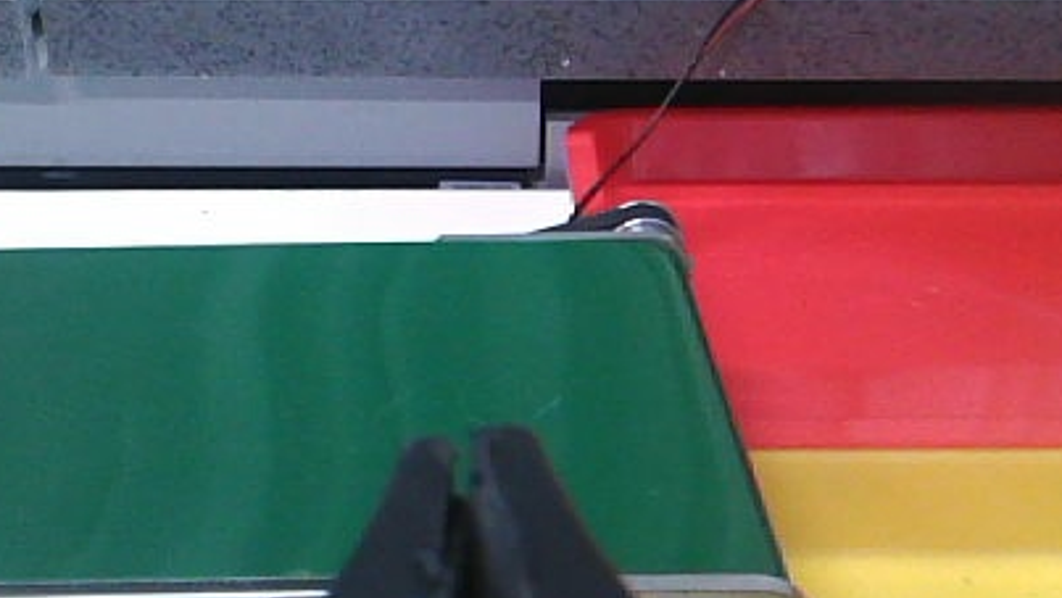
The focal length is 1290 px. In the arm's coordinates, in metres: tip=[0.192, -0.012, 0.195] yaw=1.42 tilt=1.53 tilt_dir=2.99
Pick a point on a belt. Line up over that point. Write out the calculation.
Belt: at (156, 399)
Going straight down, the gripper lands: below the picture
Gap right in the picture ≈ -0.088 m
Gap up in the picture ≈ 0.190 m
Picture right, in the arm's axes = (cos(yaw), sin(yaw)) = (cos(1.42), sin(1.42)) = (0.150, 0.989)
Picture up, in the arm's axes = (-sin(yaw), cos(yaw)) = (-0.989, 0.150)
Move = gap right × picture right + gap up × picture up = -0.088 × (0.150, 0.989) + 0.190 × (-0.989, 0.150) = (-0.201, -0.059) m
Target = tip + move = (0.192, -0.012) + (-0.201, -0.059) = (-0.009, -0.071) m
Distance to move = √((-0.201)² + (-0.059)²) = 0.209 m
Lined up already (within 0.02 m)? 0.209 ≥ 0.02, so no
